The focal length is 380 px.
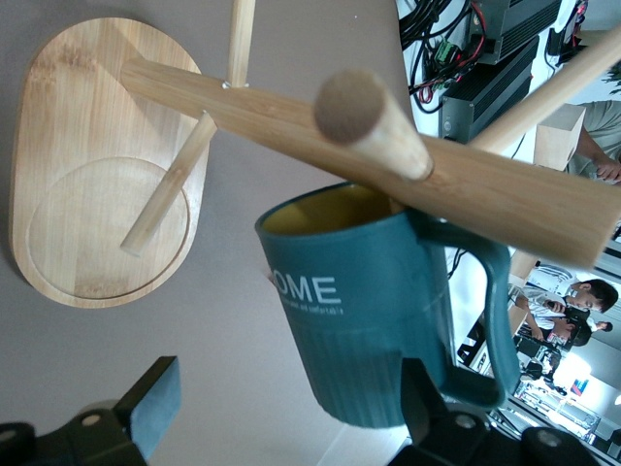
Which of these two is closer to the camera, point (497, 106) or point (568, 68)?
point (568, 68)

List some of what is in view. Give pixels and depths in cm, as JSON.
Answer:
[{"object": "cup", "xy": [369, 320], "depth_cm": 14.4}, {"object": "peg", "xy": [369, 122], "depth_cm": 6.0}]

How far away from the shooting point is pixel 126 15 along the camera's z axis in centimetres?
25.2

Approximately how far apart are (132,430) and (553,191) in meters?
0.140

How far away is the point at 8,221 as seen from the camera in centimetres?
24.9

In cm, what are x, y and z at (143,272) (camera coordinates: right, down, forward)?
(-15.0, 3.1, 33.1)

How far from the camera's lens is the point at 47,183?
0.251 m

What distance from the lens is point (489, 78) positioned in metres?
0.624

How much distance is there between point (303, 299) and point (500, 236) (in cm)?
7.6

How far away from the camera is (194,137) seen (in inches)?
7.52

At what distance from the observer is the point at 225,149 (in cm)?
35.1

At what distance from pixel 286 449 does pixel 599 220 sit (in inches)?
29.88

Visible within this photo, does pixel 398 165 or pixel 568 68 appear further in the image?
pixel 568 68

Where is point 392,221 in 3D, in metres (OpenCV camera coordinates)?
(0.028, -0.005, 0.134)

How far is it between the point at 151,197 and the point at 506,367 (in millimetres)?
167

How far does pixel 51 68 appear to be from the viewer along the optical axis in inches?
9.08

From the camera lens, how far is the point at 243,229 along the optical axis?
16.07 inches

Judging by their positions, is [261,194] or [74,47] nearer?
[74,47]
